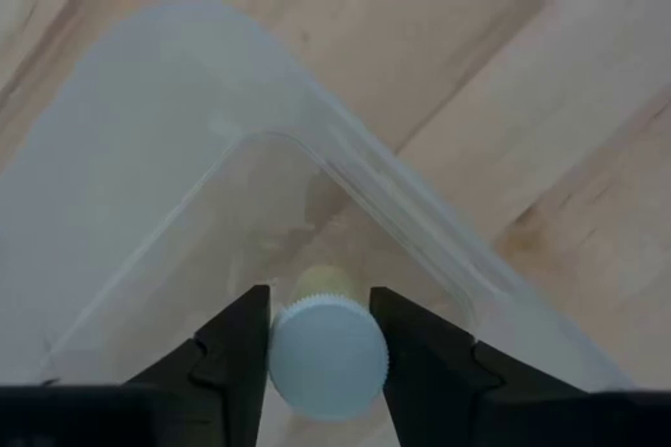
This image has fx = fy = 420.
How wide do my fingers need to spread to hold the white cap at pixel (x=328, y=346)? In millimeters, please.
25mm
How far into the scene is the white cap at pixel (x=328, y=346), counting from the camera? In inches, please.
3.4in
